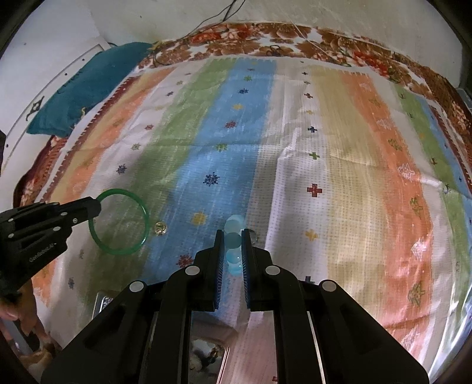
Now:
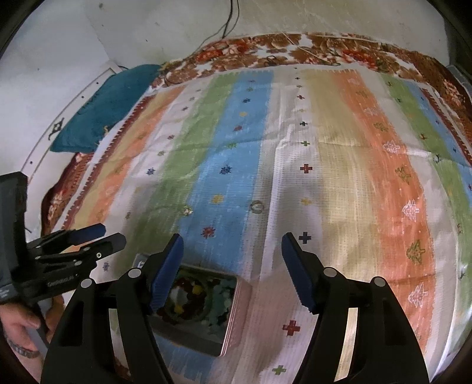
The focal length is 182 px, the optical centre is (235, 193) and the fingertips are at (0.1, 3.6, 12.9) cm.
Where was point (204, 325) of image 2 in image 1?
[189, 372]
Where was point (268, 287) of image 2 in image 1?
[256, 336]
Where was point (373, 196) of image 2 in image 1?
[385, 233]
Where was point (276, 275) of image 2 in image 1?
[268, 325]
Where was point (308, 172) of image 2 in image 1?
[316, 195]
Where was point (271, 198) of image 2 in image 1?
[269, 226]
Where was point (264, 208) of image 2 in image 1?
[258, 239]
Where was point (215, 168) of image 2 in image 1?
[198, 175]
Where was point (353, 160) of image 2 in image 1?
[368, 184]
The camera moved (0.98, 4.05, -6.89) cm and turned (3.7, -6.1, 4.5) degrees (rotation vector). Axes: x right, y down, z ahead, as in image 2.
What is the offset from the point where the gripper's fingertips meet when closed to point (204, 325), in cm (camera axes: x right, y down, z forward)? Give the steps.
Match in image 1: (189, 372)
Lens distortion: too large to triangulate
Depth by eye ≈ 18.8 cm
Right of the camera ≈ -4.1 cm
Down from the camera ≈ 17.3 cm
From the fingertips = (right, down, depth) - fingertips = (-4.1, 17.3, 18.8) - (0.1, 3.6, 12.9) = (-4.2, 13.7, 5.9) cm
Between the fingers? no
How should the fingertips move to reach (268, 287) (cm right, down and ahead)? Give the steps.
Match in image 1: (256, 336)
Lens distortion: too large to triangulate
Depth by eye ≈ 20.1 cm
Right of the camera ≈ 4.1 cm
Down from the camera ≈ 11.7 cm
From the fingertips = (right, down, depth) - fingertips = (4.1, 11.7, 20.1) - (0.1, 3.6, 12.9) = (4.0, 8.1, 7.2) cm
Between the fingers? no
